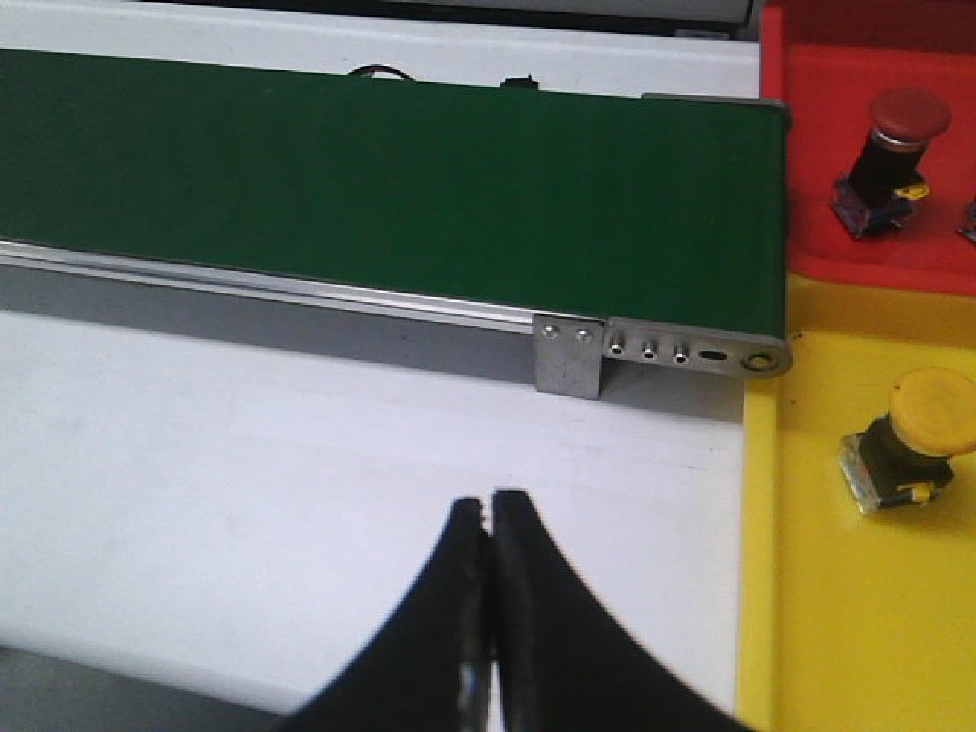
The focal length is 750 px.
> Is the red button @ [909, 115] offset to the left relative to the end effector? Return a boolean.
false
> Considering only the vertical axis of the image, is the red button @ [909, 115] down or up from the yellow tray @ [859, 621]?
up
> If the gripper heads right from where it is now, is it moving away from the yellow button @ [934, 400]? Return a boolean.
false
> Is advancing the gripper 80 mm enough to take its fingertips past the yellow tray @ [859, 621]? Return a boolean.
false
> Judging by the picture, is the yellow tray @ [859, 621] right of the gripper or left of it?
right
